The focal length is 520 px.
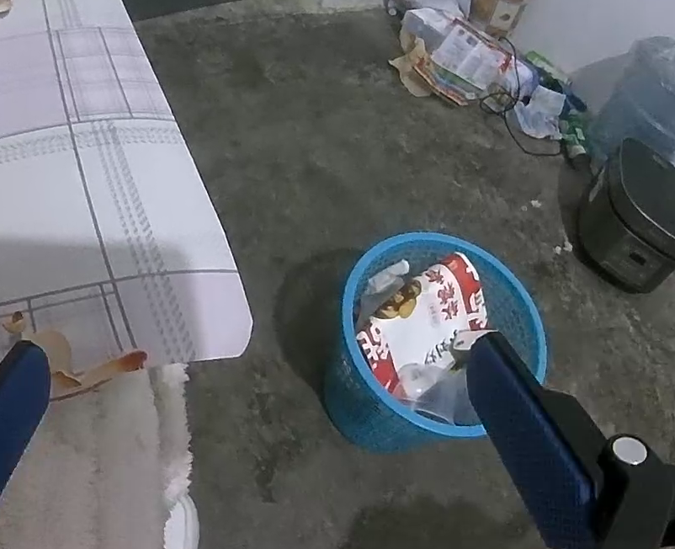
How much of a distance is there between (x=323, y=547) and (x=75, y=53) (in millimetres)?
613

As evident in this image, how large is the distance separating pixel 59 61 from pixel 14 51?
0.034 meters

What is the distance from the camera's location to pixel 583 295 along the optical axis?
3.156 ft

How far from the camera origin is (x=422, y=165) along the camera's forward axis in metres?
1.047

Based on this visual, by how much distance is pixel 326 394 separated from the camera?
0.697 meters

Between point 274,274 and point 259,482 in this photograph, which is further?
point 274,274

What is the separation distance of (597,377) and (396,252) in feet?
1.738

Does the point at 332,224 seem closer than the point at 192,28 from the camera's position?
Yes

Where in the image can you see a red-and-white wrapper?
[429,311]

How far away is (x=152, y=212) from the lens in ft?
0.725

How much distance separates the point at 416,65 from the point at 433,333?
2.895 ft

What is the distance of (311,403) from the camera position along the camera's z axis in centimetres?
71.0

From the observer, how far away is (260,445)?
659mm

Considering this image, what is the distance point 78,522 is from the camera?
178mm

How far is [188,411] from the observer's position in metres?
0.657

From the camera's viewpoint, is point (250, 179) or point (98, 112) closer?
point (98, 112)

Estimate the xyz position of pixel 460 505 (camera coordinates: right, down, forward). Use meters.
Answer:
(0.183, 0.330, 0.676)

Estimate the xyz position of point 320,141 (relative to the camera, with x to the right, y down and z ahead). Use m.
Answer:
(-0.032, -0.264, 1.009)
